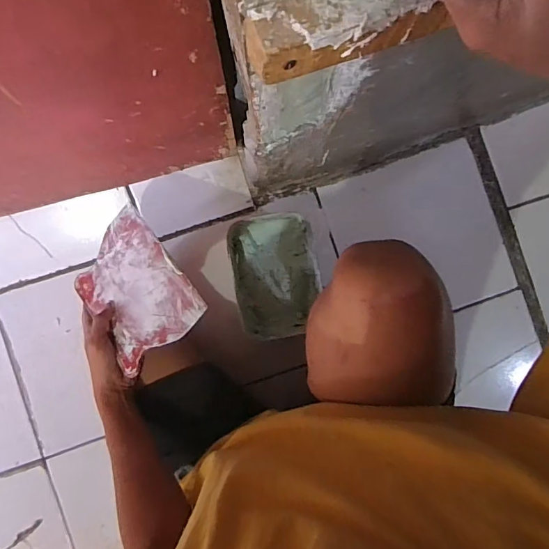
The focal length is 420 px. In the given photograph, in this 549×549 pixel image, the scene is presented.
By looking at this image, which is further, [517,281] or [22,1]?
[517,281]

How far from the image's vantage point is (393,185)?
77.8cm

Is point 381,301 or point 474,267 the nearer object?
point 381,301

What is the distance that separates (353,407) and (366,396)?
17 millimetres

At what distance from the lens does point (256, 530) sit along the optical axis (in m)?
0.281

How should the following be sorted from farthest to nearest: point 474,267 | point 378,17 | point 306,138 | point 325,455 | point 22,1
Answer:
point 474,267 > point 306,138 > point 325,455 > point 22,1 > point 378,17

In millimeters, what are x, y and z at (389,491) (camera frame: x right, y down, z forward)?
(75, 143, 278)

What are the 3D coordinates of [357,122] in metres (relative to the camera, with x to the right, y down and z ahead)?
(0.104, -0.190, 0.530)

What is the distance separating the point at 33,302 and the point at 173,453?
0.380 meters

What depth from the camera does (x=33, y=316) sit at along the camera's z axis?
28.69 inches

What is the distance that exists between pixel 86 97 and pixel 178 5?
0.145 meters

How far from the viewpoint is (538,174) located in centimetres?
71.8

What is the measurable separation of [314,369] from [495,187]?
0.559 metres

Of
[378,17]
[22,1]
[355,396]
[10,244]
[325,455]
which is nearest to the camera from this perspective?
[378,17]

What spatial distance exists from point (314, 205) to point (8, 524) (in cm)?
76.7

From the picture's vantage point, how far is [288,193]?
75.2 cm

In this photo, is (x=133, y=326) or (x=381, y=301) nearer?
(x=381, y=301)

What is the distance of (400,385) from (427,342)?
48mm

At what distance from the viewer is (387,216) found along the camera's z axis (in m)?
0.781

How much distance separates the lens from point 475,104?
2.496 ft

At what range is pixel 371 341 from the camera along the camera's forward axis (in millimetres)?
360

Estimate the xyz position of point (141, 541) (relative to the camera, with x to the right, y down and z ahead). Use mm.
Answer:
(-145, 291, 459)

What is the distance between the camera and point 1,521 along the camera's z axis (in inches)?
28.51
